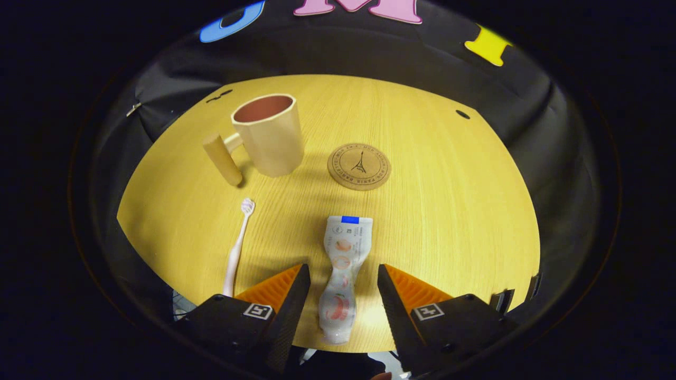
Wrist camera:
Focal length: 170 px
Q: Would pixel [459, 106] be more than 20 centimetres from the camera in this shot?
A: yes
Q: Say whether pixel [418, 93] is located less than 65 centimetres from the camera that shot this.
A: yes
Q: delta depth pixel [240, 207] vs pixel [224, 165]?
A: 3.9 centimetres
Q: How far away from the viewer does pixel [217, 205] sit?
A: 20.5 centimetres
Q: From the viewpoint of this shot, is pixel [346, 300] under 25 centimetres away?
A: yes
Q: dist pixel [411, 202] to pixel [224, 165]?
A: 24.5 centimetres
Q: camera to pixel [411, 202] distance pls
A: 21.5 centimetres
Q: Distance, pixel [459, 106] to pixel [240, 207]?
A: 71.1 centimetres
